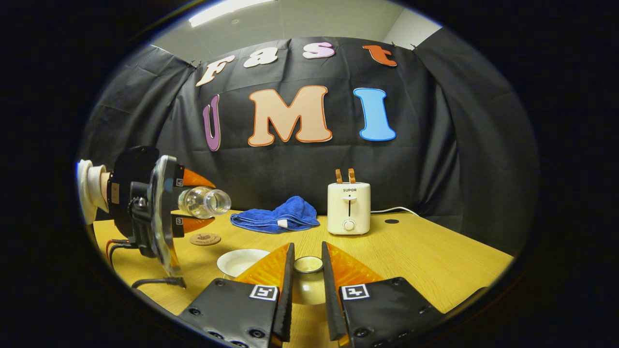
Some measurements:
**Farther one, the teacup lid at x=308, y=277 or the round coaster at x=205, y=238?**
round coaster

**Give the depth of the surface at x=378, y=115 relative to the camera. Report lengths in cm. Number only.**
61.6

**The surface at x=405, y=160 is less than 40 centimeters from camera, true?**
No.

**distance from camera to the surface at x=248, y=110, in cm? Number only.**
69.4

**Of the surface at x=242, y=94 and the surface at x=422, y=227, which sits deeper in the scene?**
surface at x=242, y=94

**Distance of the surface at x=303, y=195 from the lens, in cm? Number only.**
70.3

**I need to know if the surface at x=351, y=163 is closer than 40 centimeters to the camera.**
No.

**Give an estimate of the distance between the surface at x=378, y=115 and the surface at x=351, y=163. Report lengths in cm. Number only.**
28.8

